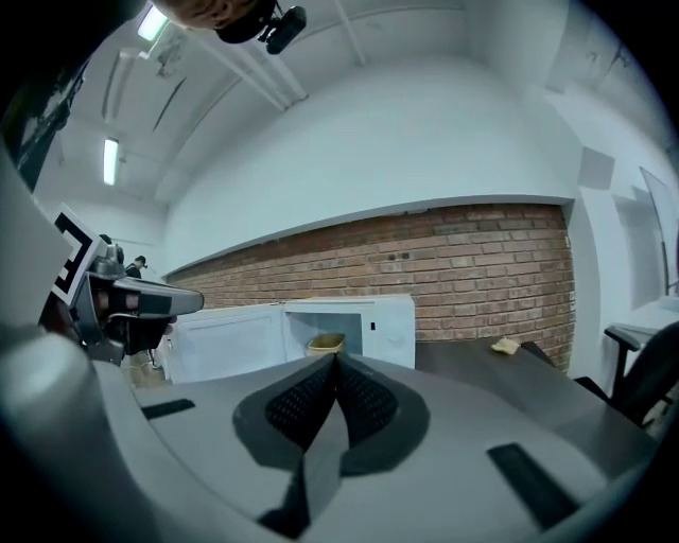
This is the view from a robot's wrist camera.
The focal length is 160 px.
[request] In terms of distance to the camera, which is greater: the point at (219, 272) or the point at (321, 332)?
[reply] The point at (219, 272)
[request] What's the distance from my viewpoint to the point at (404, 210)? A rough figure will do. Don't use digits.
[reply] Twenty-nine inches
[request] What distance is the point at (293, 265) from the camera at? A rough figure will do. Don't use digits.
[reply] Forty-one inches
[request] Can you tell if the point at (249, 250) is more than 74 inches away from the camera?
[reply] Nope
